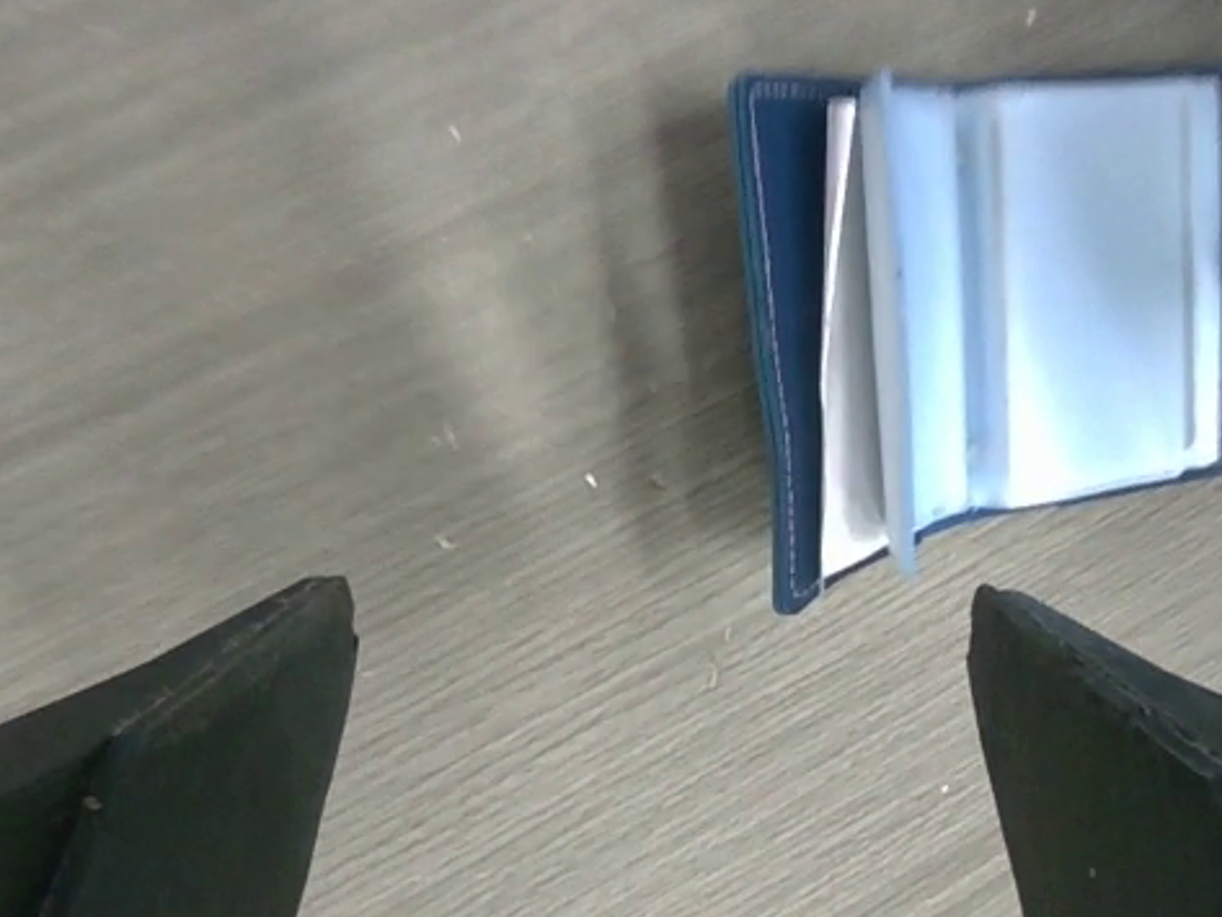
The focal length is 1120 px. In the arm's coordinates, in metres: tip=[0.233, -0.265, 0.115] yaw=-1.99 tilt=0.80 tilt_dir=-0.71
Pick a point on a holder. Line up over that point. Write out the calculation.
Holder: pixel (1006, 337)
Where the gripper would land: (530, 502)
Error right in the picture ~ 0.109 m
Error up in the picture ~ 0.035 m
Picture right, in the arm's axes = (cos(yaw), sin(yaw)) = (cos(-1.99), sin(-1.99)) = (-0.407, -0.913)
Picture up, in the arm's axes = (-sin(yaw), cos(yaw)) = (0.913, -0.407)
Move = error right * picture right + error up * picture up = 0.109 * (-0.407, -0.913) + 0.035 * (0.913, -0.407) = (-0.012, -0.114) m
Target = tip + move = (0.233, -0.265) + (-0.012, -0.114) = (0.221, -0.379) m
Length of the move = sqrt((-0.012)**2 + (-0.114)**2) = 0.115 m
Lined up already (within 0.02 m)? 0.115 >= 0.02, so no
